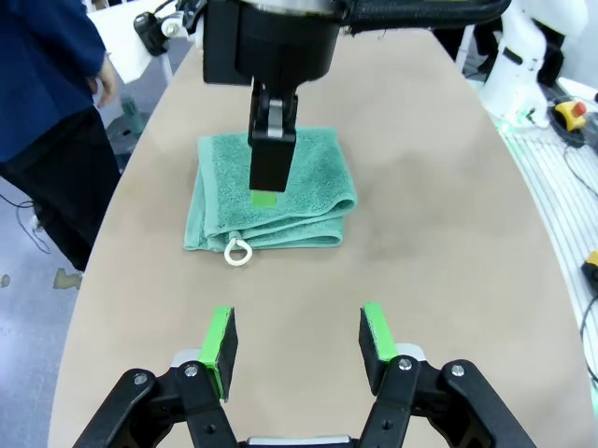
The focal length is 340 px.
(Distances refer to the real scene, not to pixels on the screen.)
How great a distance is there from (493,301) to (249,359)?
0.267 m

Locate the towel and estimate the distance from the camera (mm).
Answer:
(316,182), 398 mm

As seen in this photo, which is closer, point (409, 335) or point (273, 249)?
point (409, 335)

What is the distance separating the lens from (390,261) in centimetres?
36.0

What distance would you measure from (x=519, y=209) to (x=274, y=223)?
0.335 meters

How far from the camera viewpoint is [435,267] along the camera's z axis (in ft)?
1.161

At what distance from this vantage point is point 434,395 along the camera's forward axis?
89 mm

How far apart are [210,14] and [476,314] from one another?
14.19 inches

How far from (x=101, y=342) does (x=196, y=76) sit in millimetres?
517

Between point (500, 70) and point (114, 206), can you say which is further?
point (500, 70)

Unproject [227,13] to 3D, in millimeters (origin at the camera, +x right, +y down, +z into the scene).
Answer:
(-43, -133, 176)

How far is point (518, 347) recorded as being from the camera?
293 millimetres

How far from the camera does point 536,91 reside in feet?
2.182

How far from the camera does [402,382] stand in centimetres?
8.9

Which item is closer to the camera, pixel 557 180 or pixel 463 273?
pixel 463 273

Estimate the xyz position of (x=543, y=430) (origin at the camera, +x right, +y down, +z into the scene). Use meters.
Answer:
(0.252, 0.206, 0.236)

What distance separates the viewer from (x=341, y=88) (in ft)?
1.834

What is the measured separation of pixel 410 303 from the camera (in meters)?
0.330
